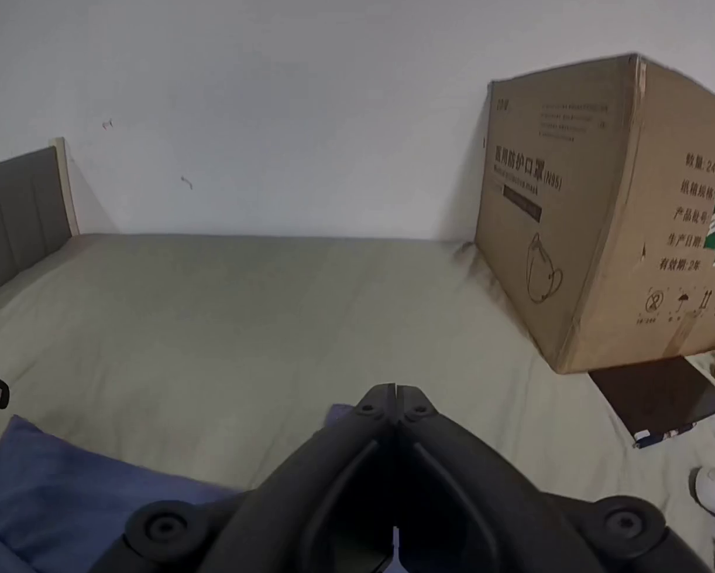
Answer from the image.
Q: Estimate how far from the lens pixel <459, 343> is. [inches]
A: Approx. 21.8 inches.
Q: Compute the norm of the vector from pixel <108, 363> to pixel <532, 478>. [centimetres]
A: Approx. 64.5 centimetres.
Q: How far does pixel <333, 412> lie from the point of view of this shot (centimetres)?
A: Approx. 42.4 centimetres.
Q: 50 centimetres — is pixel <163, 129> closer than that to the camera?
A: No.
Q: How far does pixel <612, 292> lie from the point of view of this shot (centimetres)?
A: Approx. 39.0 centimetres.
